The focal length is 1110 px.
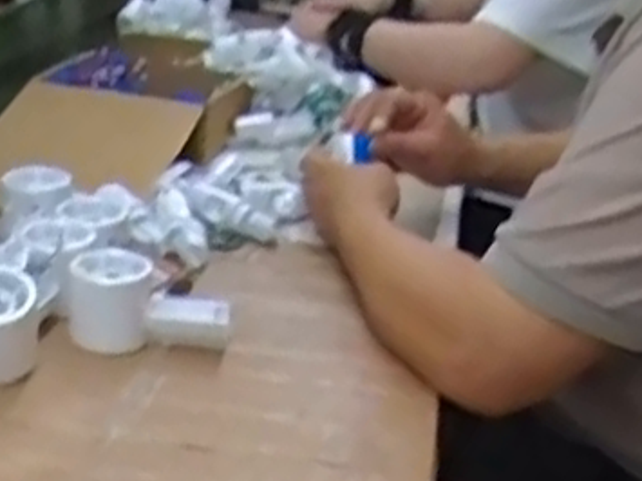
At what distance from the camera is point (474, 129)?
5.173 ft

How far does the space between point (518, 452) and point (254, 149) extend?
58.0cm

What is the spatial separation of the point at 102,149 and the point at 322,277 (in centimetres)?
27.8

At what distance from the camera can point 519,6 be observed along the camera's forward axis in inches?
50.35

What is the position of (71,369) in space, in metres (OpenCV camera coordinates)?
(-0.172, 0.089, 0.754)

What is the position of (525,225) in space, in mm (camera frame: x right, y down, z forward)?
(125, -9, 695)

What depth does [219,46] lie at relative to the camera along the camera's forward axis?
143.7 cm

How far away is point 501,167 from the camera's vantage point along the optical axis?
3.456 feet

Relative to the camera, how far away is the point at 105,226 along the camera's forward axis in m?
0.85

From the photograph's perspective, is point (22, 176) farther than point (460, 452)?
Yes

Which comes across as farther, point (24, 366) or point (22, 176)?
point (22, 176)

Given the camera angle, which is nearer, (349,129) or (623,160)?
(623,160)

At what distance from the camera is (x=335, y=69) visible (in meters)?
1.41

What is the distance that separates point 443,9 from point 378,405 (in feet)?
3.59

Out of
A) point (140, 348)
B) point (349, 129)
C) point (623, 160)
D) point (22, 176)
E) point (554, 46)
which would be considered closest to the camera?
point (623, 160)

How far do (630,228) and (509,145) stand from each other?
389 mm

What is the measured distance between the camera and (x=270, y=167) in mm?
1239

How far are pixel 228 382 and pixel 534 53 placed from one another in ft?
2.42

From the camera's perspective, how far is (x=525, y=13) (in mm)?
1274

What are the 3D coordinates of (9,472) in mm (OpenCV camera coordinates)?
(-177, 132, 620)

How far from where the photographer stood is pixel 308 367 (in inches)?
30.68

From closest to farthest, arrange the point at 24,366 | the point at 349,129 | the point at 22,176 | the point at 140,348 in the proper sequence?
the point at 24,366, the point at 140,348, the point at 22,176, the point at 349,129

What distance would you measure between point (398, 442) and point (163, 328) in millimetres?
194
